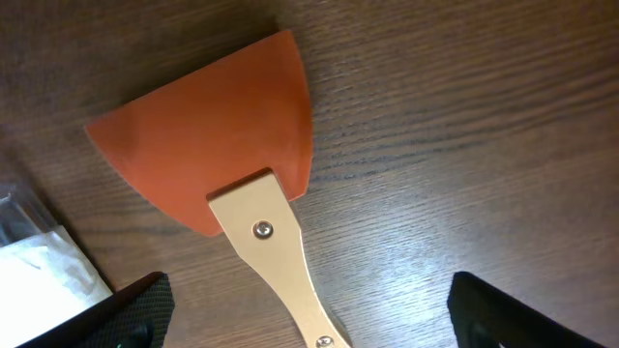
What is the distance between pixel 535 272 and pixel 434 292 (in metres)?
0.065

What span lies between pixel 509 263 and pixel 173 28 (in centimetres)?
22.4

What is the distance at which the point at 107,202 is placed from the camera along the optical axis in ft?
0.515

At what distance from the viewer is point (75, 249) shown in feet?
0.497

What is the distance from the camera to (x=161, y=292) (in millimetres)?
89

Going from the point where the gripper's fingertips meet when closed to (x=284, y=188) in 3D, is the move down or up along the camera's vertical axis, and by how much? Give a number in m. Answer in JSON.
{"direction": "up", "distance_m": 0.027}

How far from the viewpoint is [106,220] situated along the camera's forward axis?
159 millimetres

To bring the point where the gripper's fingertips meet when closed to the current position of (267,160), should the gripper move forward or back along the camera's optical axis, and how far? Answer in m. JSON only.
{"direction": "forward", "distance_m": 0.049}

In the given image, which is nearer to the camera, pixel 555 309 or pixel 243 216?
pixel 243 216

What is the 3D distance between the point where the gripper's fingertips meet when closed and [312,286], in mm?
71

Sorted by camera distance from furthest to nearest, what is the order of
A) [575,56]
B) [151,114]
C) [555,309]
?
[555,309]
[575,56]
[151,114]

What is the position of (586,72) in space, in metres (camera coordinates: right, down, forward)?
(0.146, -0.053, 0.163)

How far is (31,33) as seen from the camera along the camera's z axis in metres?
0.135

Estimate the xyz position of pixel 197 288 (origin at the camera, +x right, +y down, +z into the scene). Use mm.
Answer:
(-60, 64, 173)

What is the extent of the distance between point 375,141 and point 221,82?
0.080m

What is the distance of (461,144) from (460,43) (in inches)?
1.99

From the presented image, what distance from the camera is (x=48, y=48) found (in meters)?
0.137

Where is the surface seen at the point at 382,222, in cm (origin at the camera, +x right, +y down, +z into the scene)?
(4.2, 2.8, 17.4)

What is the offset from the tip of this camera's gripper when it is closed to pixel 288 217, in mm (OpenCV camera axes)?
(-8, -14, 55)

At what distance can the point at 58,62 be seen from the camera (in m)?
0.139

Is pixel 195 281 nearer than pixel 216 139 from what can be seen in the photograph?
No

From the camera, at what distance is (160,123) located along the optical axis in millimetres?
137

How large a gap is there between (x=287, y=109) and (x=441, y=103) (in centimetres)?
8.1

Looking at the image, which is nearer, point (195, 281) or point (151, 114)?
point (151, 114)

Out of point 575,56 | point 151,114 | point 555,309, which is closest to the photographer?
point 151,114

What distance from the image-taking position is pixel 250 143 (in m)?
0.141

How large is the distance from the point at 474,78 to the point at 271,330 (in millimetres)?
178
